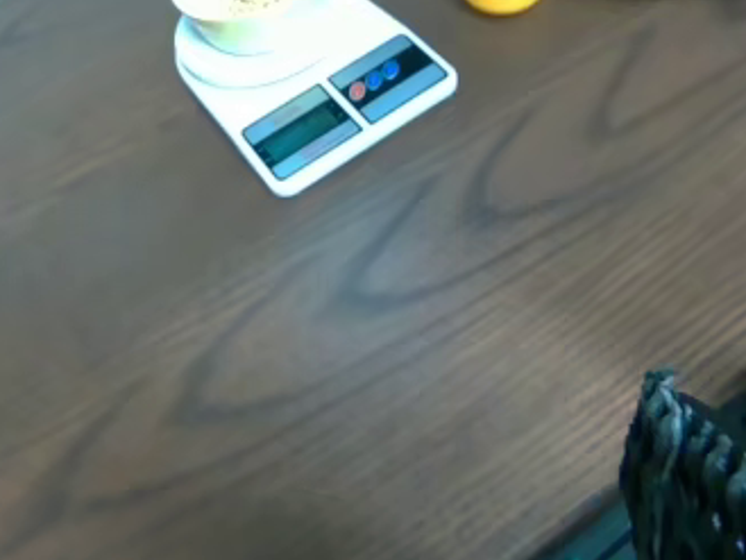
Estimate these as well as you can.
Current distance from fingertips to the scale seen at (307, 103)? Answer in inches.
17.1 in.
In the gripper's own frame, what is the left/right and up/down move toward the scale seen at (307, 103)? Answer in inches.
Right: 0.7 in and down: 4.4 in.
